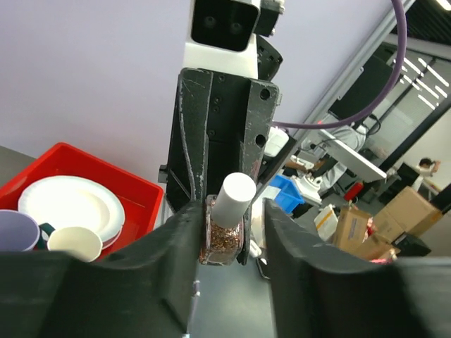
[request] After a 90-degree clockwise rotation of the image, is the white cap at <238, 189> positioned above or below the purple cup?
[reply] below
[request] Which of the white cap at <238, 189> or the purple cup would a right-to-left scan of the image pass over second?
[reply] the purple cup
